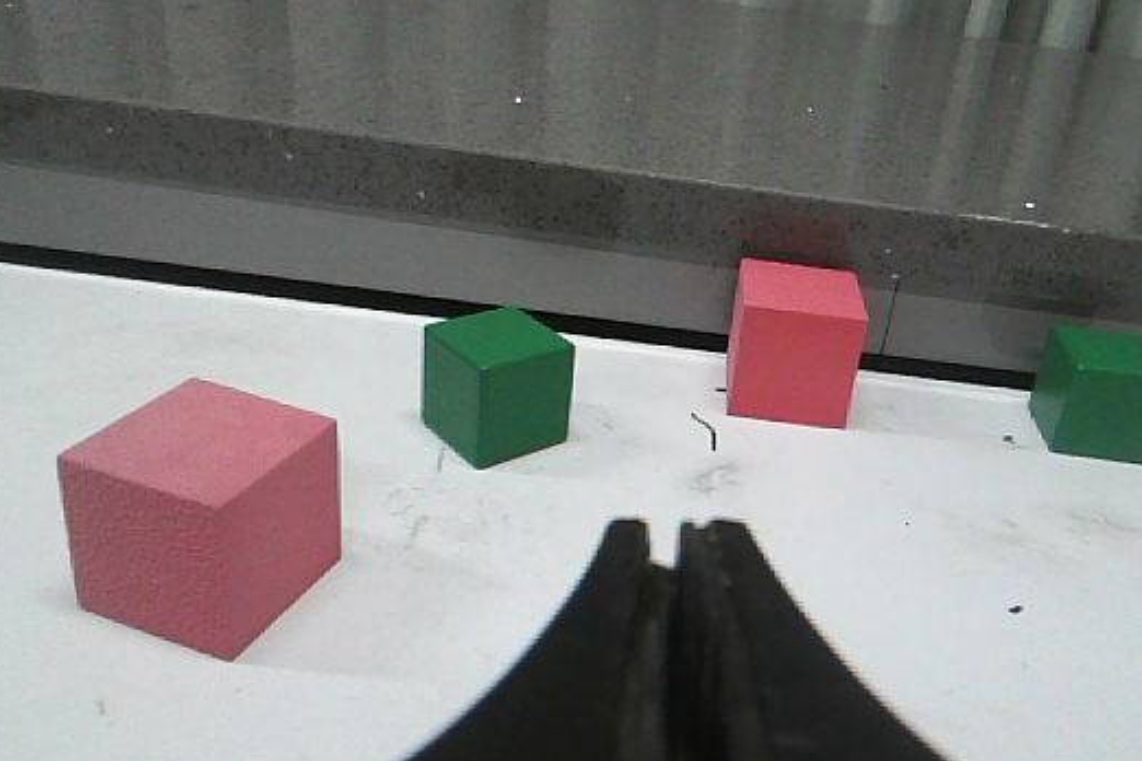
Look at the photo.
The camera is separated from the pink cube @ <202, 501> by thirty-two centimetres.
The width of the green cube @ <499, 370> is six centimetres.
For the pink cube @ <202, 501>, the width is nine centimetres.
A straight line from the pink cube @ <202, 501> to the green cube @ <499, 370> would be fourteen centimetres long.
Seen from the camera, the green cube @ <499, 370> lies at a depth of forty-four centimetres.
